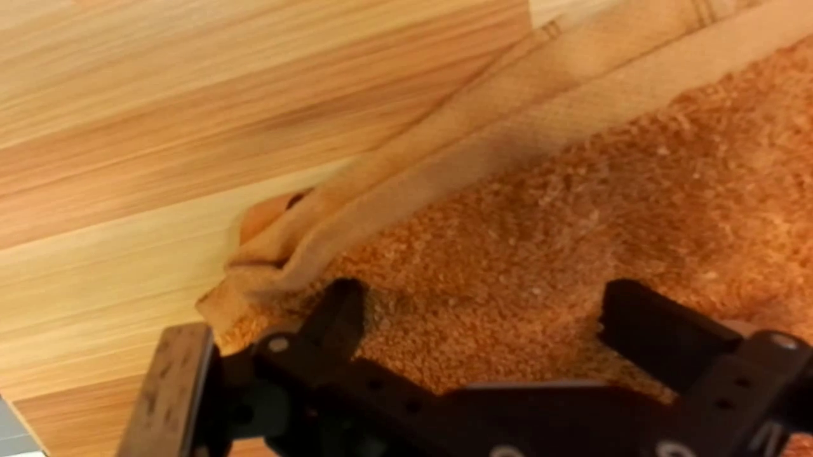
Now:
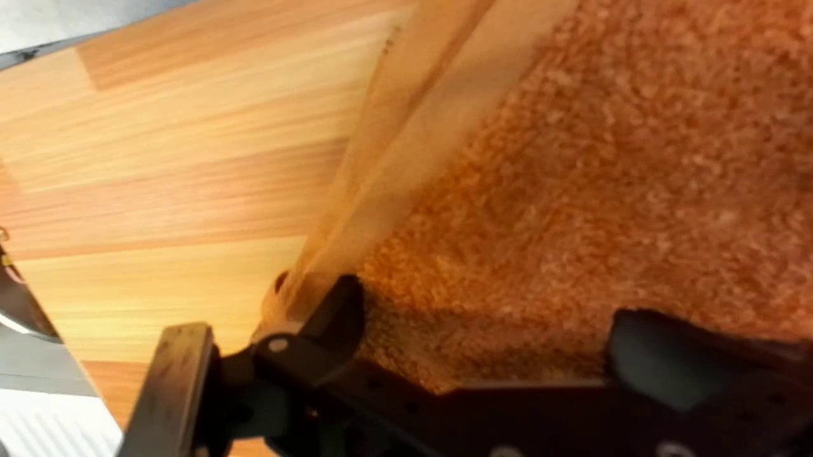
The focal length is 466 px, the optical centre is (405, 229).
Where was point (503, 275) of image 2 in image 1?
[608, 152]
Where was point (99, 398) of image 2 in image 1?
[40, 451]
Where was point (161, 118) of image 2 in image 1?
[172, 30]
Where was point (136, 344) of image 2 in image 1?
[109, 359]
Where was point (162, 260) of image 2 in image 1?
[160, 229]
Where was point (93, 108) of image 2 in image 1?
[68, 28]
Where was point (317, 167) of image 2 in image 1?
[382, 68]
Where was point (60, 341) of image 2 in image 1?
out of view
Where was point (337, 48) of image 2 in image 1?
out of view
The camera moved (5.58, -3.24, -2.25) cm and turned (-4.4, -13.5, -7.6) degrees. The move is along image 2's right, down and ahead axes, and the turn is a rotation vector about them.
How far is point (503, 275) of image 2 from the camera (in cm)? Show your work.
In image 1: (608, 152)
Lens distortion: small
Corrected for the turn = (608, 152) rotated by (4.4, 13.5, 7.6) degrees = (774, 140)
Shift in x = 774 - 503 = 271 px
Pixels from centre = 774 - 405 = 369 px
Depth = (focal length * move right - pixels from centre * move ahead) / shift = (466 * 5.58 - 369 * (-2.25)) / 271 = (2600.28 - (-830.25)) / 271 = 3430.53 / 271 = 12.7 cm
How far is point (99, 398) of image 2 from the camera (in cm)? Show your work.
In image 1: (40, 451)
Lens distortion: small
Corrected for the turn = (40, 451) rotated by (4.4, 13.5, 7.6) degrees = (180, 347)
Shift in x = 180 - 99 = 81 px
Pixels from centre = 180 - 405 = -225 px
Depth = (focal length * move right - pixels from centre * move ahead) / shift = (466 * 5.58 - (-225) * (-2.25)) / 81 = (2600.28 - 506.25) / 81 = 2094.03 / 81 = 25.9 cm
